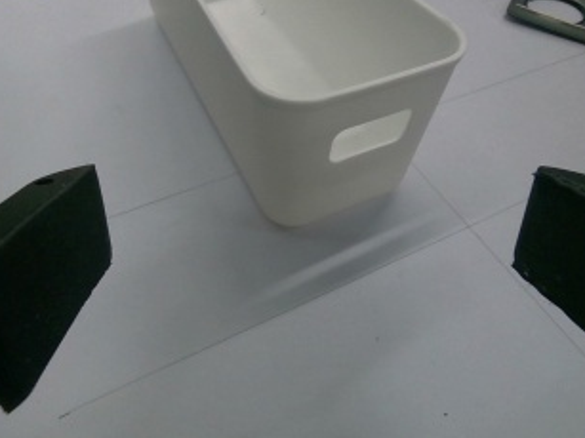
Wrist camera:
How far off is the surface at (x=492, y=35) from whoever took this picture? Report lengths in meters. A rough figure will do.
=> around 0.35 m
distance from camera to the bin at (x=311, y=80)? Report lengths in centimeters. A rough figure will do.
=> around 30 cm
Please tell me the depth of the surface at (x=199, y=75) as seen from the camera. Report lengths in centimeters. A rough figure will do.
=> around 26 cm
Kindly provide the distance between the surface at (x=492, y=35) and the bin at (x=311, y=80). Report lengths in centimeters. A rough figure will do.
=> around 17 cm
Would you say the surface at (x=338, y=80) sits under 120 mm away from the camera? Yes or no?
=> no
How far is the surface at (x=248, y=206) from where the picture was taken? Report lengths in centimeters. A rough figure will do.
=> around 24 cm
